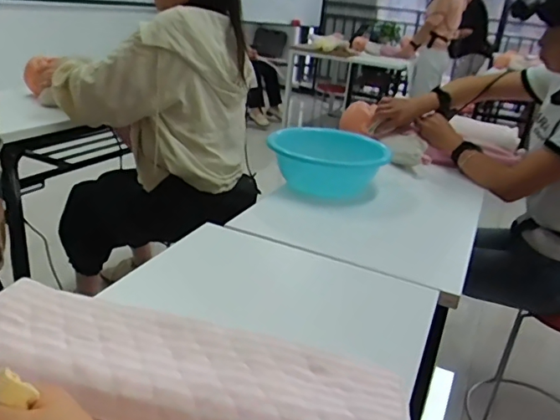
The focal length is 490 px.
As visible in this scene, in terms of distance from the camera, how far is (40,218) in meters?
1.58

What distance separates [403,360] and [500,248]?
0.79m

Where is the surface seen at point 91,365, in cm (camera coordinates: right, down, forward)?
(-17.5, 14.4, 45.9)

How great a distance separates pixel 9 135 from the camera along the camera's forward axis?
139.2 cm

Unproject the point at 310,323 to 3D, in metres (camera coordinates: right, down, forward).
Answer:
(0.047, 0.177, 0.770)

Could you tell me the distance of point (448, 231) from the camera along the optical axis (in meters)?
1.19

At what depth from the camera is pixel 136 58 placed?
118.2cm

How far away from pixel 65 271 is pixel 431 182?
46.27 inches

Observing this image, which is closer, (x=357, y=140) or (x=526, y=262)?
(x=357, y=140)

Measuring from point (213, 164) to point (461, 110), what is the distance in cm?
74.5

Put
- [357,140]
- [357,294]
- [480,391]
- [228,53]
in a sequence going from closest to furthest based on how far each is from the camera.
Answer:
1. [357,294]
2. [357,140]
3. [228,53]
4. [480,391]

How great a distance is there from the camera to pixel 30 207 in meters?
1.57

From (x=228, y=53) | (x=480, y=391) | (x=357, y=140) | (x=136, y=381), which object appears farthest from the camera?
(x=480, y=391)

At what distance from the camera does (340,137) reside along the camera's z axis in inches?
45.68

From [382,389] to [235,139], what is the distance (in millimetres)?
1083

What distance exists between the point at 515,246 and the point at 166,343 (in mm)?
1170

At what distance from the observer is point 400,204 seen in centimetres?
110.1

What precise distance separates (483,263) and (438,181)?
0.934 ft

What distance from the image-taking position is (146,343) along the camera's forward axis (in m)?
0.50

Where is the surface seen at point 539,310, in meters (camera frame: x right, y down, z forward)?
(0.695, 0.270, 1.325)

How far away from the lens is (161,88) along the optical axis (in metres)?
1.23

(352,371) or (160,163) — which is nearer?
(352,371)

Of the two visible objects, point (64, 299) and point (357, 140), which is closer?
point (64, 299)
